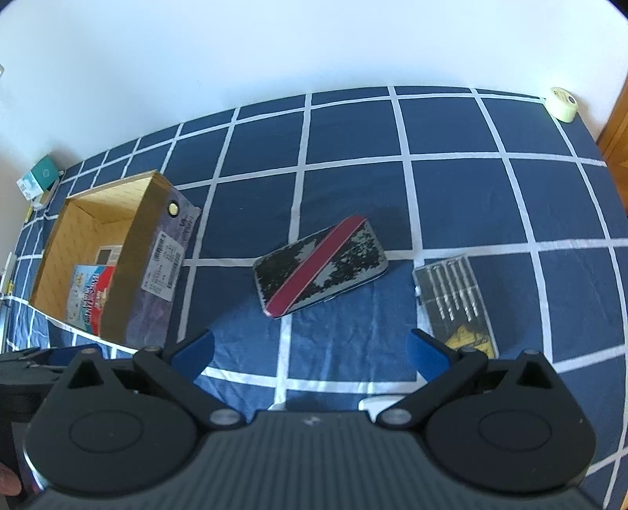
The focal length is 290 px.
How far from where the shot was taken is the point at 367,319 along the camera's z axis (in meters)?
0.311

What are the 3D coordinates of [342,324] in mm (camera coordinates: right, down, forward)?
(34, 67, 317)

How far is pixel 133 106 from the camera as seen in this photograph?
0.528 m

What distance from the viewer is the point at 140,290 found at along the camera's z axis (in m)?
0.330

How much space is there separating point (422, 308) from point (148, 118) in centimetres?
70.6

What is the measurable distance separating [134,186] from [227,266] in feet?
0.680

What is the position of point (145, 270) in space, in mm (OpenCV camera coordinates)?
(-216, 10, 338)

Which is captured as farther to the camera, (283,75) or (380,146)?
(283,75)

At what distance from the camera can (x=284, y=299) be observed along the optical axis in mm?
325

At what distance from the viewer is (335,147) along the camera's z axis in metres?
0.418

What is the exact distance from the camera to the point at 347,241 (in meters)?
0.328

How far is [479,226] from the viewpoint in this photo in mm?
313

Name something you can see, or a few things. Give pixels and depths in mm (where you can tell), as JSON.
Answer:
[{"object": "teal box", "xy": [40, 179]}, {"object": "open cardboard box", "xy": [151, 243], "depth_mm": 348}]

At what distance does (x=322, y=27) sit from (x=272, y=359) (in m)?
0.499

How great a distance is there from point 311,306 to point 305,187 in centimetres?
17.1

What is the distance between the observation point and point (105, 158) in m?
0.650

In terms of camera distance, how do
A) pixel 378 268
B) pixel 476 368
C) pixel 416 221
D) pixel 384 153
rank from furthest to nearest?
1. pixel 384 153
2. pixel 416 221
3. pixel 378 268
4. pixel 476 368
